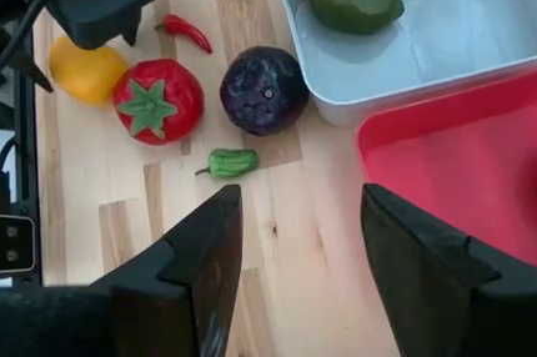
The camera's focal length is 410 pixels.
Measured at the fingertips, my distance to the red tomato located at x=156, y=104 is two hundred eight millimetres.
